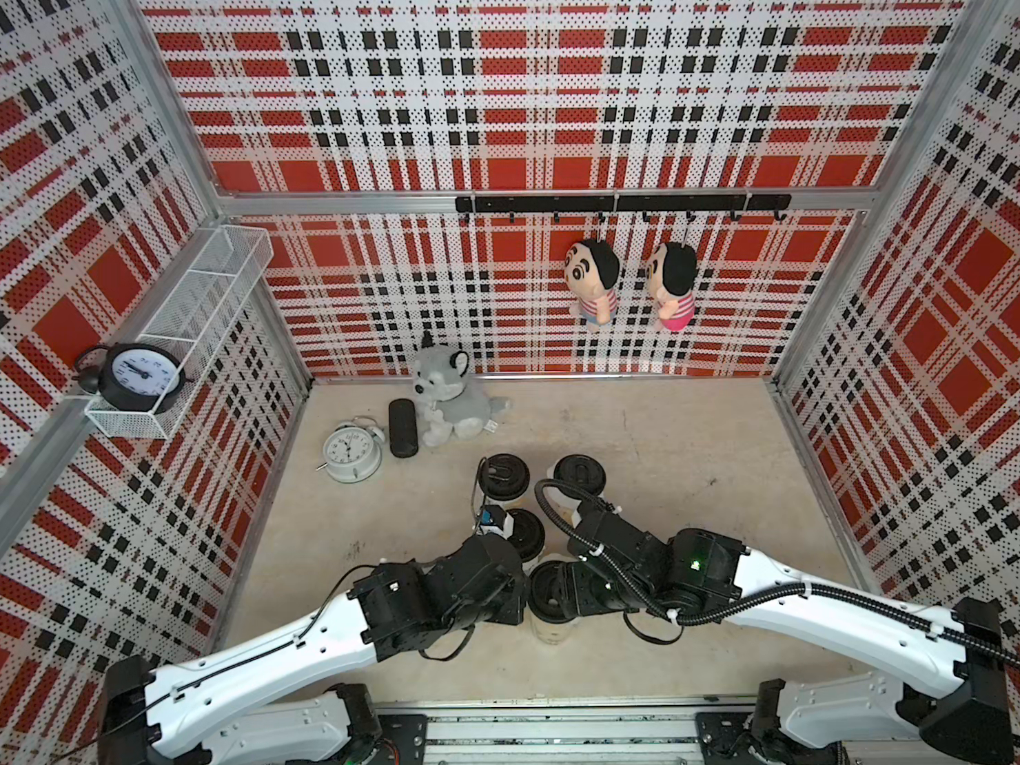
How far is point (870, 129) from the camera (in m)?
0.846
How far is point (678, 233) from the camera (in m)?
0.996
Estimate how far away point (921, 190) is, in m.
0.848
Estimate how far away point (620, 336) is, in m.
1.218
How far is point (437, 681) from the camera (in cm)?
81.1
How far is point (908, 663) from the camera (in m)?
0.416
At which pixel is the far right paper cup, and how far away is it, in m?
(548, 634), 0.856 m
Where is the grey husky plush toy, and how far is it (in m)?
(451, 405), 1.046 m
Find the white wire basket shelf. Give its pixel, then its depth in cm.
(162, 366), 67.4 cm
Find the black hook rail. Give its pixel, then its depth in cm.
(735, 205), 91.1 cm
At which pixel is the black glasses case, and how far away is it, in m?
(402, 413), 1.151 m
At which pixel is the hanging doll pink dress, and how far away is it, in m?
(673, 267), 0.975 m
